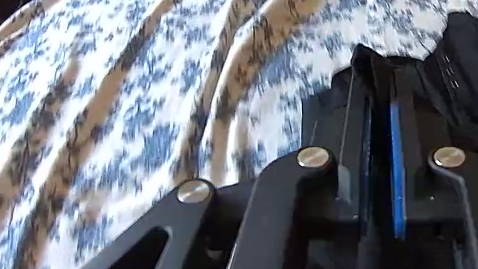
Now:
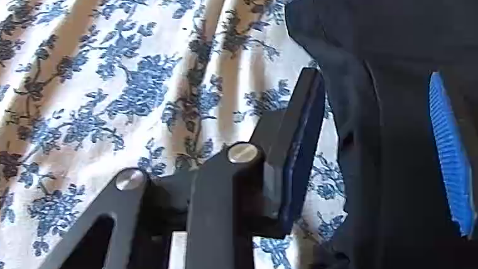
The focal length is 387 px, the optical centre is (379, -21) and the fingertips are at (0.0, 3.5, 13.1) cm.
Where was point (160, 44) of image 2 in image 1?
[169, 115]
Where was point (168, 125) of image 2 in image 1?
[173, 176]
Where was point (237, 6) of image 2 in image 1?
[228, 83]
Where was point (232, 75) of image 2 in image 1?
[222, 138]
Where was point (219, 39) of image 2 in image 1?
[213, 110]
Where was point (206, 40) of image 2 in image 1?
[203, 111]
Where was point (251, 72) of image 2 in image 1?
[237, 136]
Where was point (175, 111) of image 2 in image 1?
[179, 166]
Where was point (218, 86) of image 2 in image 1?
[211, 147]
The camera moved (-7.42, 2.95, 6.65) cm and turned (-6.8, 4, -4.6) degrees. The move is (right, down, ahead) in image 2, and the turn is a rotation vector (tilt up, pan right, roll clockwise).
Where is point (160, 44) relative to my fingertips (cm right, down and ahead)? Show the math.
Match in image 1: (169, 115)
Lens distortion: too large to triangulate
Depth by eye ~ 26.5 cm
Right of the camera ~ -17.2 cm
Down from the camera ~ 5.1 cm
From the fingertips = (right, down, depth) - fingertips = (-17.2, 5.1, 26.5) - (0.0, 3.5, 13.1) = (-17.2, 1.6, 13.4) cm
Would the fingertips close on that exact spot? no
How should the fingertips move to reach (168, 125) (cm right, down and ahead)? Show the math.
Match in image 1: (173, 176)
Lens distortion: too large to triangulate
Depth by eye ~ 20.1 cm
Right of the camera ~ -13.1 cm
Down from the camera ~ 9.0 cm
From the fingertips = (right, down, depth) - fingertips = (-13.1, 9.0, 20.1) - (0.0, 3.5, 13.1) = (-13.1, 5.5, 7.0) cm
Would the fingertips close on that exact spot? no
